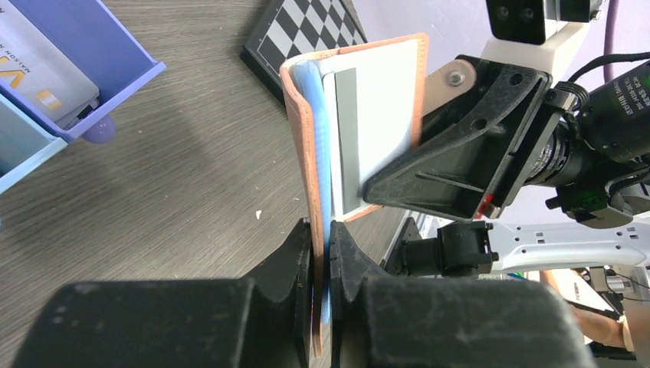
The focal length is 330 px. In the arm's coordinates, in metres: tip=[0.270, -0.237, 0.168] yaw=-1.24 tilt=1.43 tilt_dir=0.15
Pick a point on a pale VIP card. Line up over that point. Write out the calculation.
Pale VIP card: at (39, 72)
Where the gripper would land: (148, 270)
Error right in the image ≈ -0.100 m
Error up in the image ≈ 0.094 m
Image right, in the arm's axes = (cos(yaw), sin(yaw)) = (cos(-1.24), sin(-1.24)) = (0.325, -0.946)
Image up, in the arm's axes = (-sin(yaw), cos(yaw)) = (0.946, 0.325)
Move = error right × image right + error up × image up = -0.100 × (0.325, -0.946) + 0.094 × (0.946, 0.325) = (0.056, 0.125) m
New position = tip + move = (0.270, -0.237) + (0.056, 0.125) = (0.326, -0.112) m
Length of the move = √(0.056² + 0.125²) = 0.137 m
Lined up before the move (within 0.02 m)? 0.137 ≥ 0.02, so no
